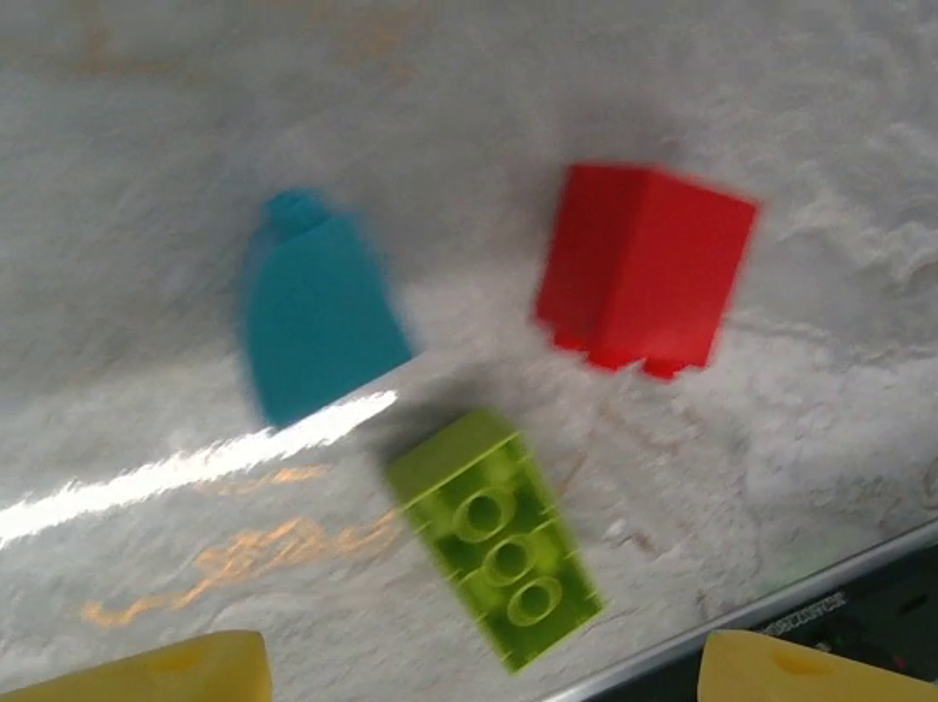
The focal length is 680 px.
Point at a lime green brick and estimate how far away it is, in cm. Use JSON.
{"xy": [498, 537], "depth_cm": 16.1}
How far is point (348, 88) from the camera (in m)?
0.134
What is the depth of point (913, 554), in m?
0.270
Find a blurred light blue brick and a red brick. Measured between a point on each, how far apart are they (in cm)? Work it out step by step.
Blurred light blue brick: pixel (314, 307), depth ≈ 11.5 cm
Red brick: pixel (644, 267), depth ≈ 13.8 cm
Difference across the image ≈ 6.3 cm
Depth difference = 13.8 - 11.5 = 2.3 cm
Total distance = √(difference across the image² + depth difference²) = √(6.3² + 2.3²) = 6.7 cm
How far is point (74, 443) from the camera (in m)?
0.137
